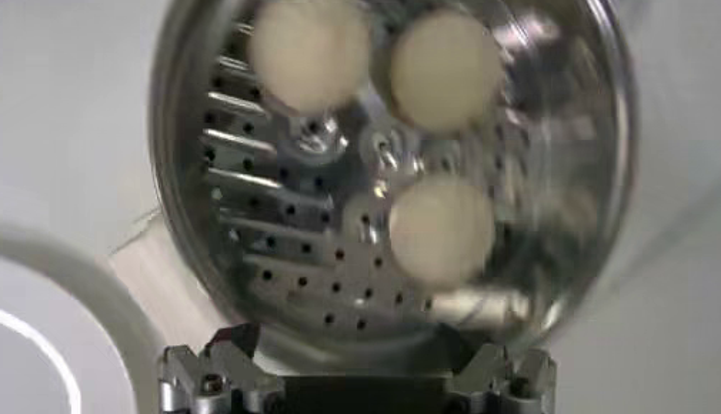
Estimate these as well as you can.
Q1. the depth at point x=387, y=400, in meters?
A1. 0.153 meters or so.

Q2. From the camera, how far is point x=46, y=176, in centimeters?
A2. Approximately 39.0 centimeters.

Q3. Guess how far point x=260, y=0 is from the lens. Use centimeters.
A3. Roughly 29.9 centimeters from the viewpoint.

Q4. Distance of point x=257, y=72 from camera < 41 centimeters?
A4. Yes

